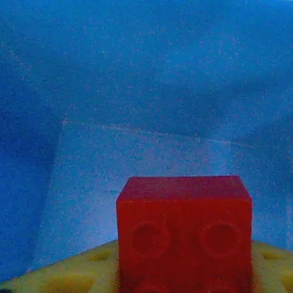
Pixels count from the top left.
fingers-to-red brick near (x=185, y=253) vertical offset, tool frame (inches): up 0.6
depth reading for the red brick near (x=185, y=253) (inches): 2.9
